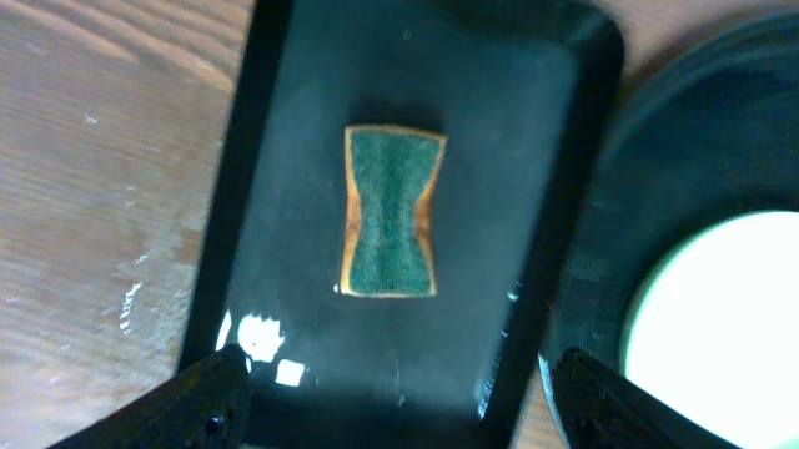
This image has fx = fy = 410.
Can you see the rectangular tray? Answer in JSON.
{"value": true}

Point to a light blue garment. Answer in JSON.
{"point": null}

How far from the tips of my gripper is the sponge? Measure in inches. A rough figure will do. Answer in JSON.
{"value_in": 5}

